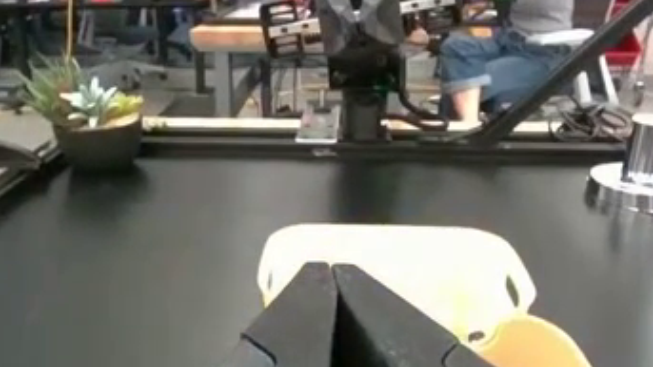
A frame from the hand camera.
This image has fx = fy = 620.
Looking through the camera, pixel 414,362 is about seven centimetres away.
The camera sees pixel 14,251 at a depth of fifty-two centimetres.
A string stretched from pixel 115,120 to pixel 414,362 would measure seventy-four centimetres.
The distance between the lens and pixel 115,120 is seventy-five centimetres.
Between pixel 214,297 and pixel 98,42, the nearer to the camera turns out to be pixel 214,297.
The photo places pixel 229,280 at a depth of forty-eight centimetres.
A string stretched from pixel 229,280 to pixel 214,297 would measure three centimetres.
